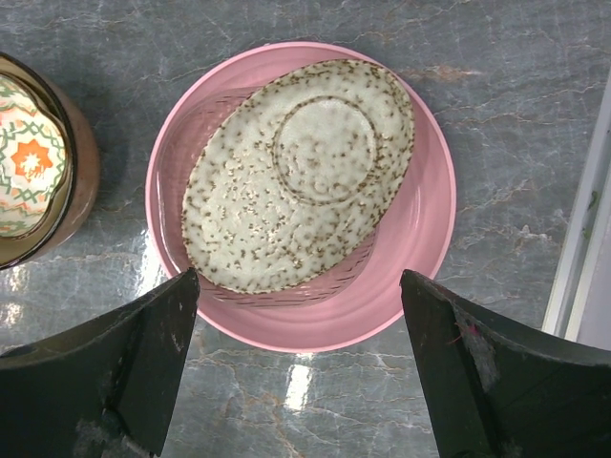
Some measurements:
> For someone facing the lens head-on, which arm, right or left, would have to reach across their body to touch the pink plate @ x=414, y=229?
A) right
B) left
A
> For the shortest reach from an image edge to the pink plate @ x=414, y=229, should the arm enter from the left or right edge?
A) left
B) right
B
